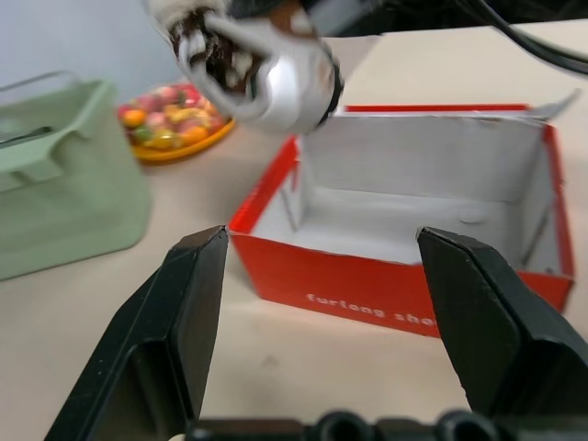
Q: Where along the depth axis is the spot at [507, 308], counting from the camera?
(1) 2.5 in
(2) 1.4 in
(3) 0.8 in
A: (1) 2.5 in
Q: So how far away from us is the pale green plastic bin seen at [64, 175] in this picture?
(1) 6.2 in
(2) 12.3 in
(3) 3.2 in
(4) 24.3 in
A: (2) 12.3 in
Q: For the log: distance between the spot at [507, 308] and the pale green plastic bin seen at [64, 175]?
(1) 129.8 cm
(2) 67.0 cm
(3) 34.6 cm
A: (3) 34.6 cm
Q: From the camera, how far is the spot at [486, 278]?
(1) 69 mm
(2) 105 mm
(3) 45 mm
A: (1) 69 mm
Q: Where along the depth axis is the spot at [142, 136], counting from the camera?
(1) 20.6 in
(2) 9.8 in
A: (1) 20.6 in
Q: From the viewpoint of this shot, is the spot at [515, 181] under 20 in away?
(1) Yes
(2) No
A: (1) Yes
